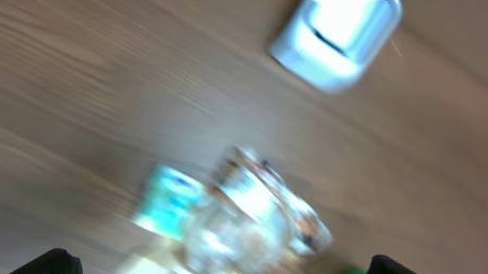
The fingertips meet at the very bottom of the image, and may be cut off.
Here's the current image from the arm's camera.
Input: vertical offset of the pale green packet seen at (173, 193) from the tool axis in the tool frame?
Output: Shift 14.7 cm down.
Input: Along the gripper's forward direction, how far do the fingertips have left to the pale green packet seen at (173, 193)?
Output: The pale green packet seen at (173, 193): 25.9 cm.
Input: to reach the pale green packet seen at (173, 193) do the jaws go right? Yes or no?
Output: no
